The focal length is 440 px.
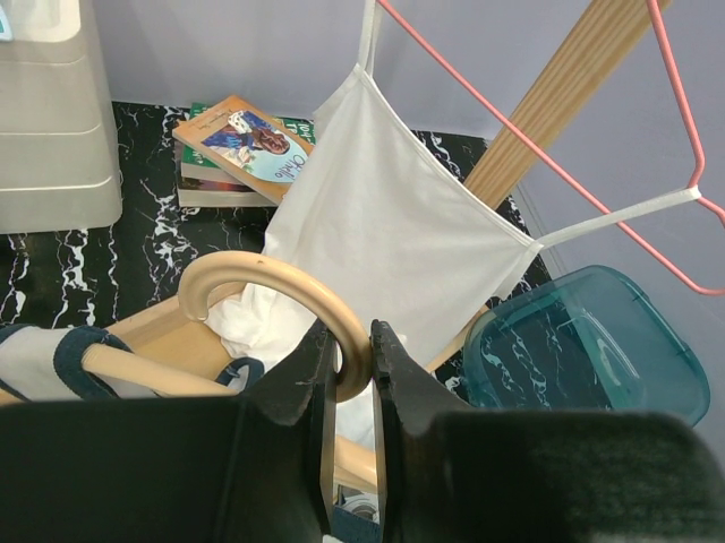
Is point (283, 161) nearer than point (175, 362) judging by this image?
No

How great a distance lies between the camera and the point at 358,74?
350 mm

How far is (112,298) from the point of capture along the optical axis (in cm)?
51.3

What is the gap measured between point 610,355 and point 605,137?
1.226 feet

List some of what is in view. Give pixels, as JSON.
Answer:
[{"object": "wooden hanger", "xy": [272, 272]}]

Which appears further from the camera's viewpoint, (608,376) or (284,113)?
(284,113)

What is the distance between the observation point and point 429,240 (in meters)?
0.41

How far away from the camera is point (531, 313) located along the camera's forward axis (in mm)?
701

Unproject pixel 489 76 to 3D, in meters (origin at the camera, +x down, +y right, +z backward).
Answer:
(-0.366, 0.231, -0.805)

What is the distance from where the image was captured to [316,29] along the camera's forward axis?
648 millimetres

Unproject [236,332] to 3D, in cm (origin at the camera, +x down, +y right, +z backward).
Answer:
(6.6, -14.8, -51.2)

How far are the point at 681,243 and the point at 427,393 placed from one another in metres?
0.73

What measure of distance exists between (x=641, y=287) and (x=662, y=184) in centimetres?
16.4

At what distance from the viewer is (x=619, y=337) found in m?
0.70

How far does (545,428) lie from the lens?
34 millimetres

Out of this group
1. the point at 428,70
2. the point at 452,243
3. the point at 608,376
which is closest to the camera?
the point at 452,243

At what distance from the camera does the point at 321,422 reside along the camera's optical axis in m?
0.09

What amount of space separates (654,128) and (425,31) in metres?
0.39
